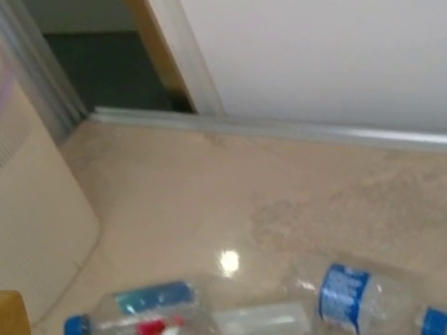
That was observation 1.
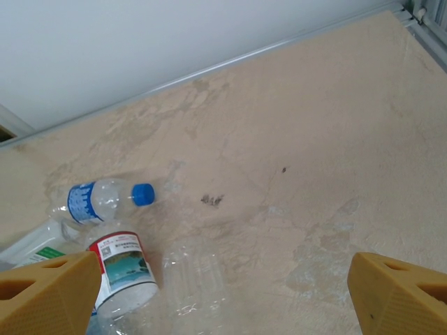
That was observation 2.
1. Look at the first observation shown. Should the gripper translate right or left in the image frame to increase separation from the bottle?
Left
